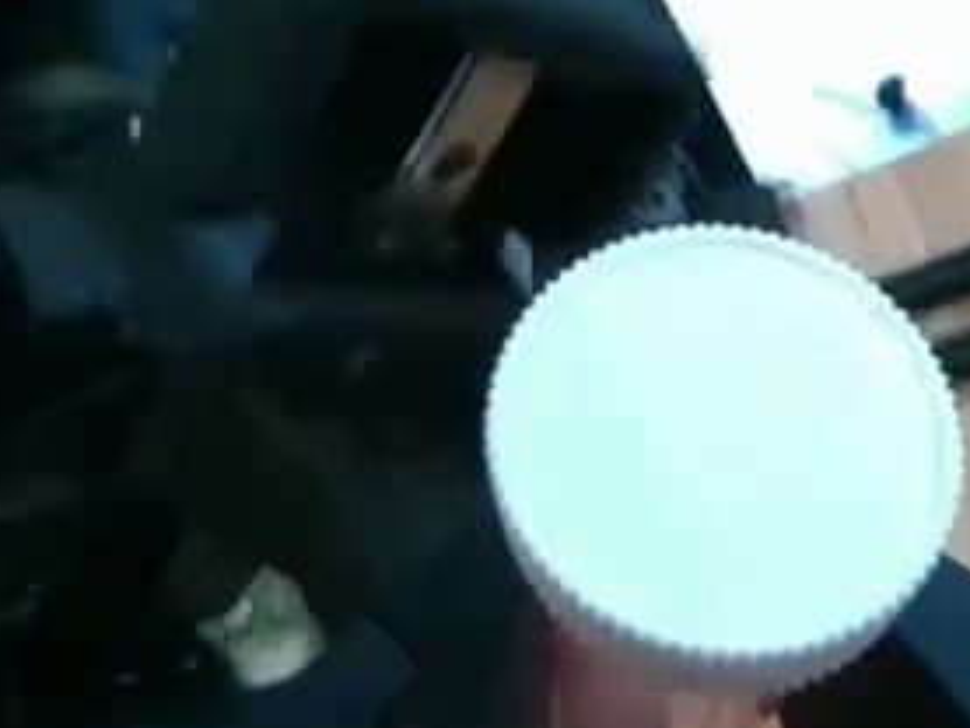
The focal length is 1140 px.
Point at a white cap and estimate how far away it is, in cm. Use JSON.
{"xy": [723, 418], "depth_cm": 6.9}
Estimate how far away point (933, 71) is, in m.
2.04
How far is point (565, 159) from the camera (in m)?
0.14
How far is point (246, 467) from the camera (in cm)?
15.8
